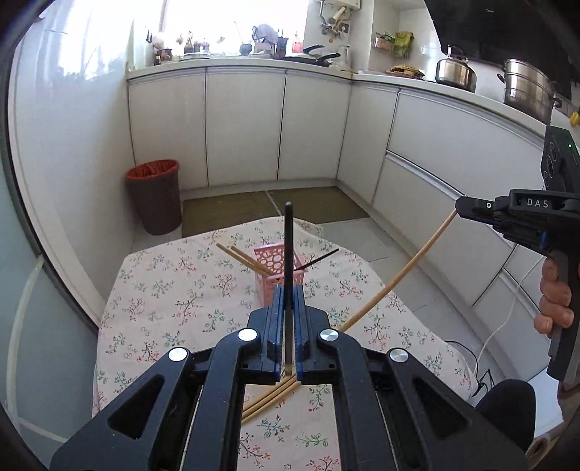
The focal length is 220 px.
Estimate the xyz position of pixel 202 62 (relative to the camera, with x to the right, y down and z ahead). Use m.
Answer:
(-0.412, -0.818, 0.743)

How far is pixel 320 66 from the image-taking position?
93.3 cm

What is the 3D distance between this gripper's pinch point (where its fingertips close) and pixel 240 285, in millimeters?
332

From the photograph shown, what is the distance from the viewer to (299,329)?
3.29 inches

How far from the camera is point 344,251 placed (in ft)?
1.832

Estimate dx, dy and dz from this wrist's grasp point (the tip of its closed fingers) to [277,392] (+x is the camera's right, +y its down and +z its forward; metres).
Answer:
(-0.019, 0.196, 0.142)

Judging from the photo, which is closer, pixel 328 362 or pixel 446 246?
pixel 328 362

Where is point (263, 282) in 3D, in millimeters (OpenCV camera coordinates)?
(-42, 69, 338)

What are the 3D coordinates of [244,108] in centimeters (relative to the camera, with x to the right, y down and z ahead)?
(-23.5, -65.5, 97.9)

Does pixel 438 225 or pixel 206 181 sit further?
pixel 206 181

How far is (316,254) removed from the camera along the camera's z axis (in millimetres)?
543

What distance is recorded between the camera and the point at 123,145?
74.3 centimetres

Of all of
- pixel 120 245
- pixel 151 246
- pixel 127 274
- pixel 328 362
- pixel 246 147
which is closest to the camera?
pixel 328 362

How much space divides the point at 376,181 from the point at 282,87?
700 mm

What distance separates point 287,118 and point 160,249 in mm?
952

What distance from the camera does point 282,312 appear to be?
99mm

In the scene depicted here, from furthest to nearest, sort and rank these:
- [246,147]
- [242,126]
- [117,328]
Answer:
1. [246,147]
2. [242,126]
3. [117,328]

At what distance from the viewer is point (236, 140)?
3.526 feet

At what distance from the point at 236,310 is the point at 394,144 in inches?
37.86

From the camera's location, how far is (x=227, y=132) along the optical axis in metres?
1.031

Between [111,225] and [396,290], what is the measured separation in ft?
3.740

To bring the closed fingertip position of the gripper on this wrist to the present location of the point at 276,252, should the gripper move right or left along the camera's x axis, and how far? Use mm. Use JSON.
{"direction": "left", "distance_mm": 26}

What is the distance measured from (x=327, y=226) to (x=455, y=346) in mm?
824

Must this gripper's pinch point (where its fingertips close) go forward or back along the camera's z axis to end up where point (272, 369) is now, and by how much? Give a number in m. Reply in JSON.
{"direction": "back", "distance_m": 0.062}

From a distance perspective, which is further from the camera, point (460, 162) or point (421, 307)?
point (421, 307)

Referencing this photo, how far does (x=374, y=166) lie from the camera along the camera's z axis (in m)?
1.074

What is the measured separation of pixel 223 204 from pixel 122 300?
897 mm
